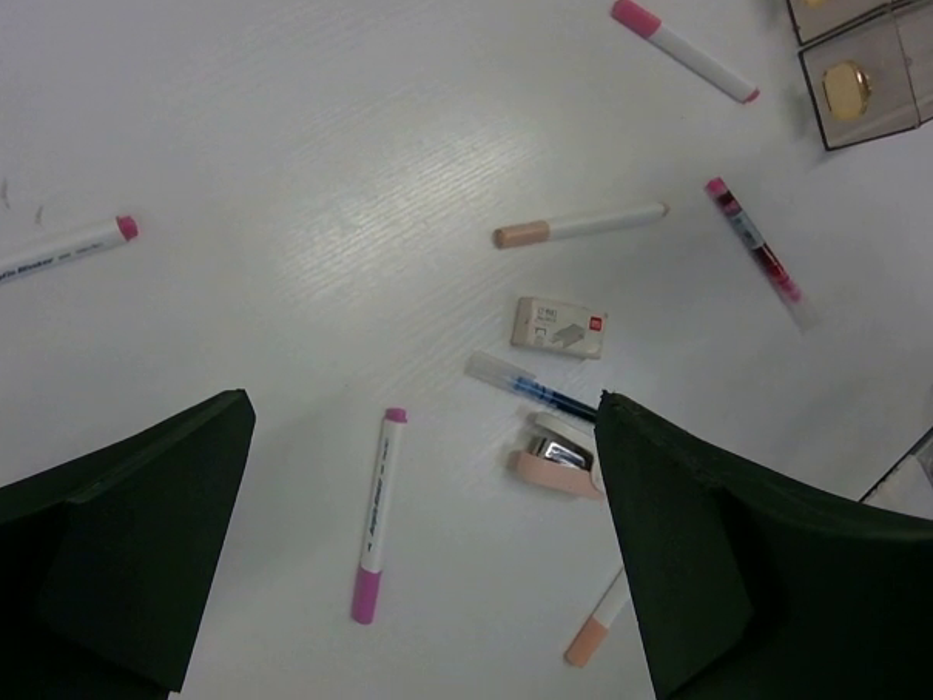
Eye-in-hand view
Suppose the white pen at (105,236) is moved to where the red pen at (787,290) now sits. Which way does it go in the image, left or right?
right
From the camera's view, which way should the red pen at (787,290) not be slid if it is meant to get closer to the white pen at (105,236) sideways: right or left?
right
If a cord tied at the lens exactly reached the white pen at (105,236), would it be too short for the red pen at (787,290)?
yes
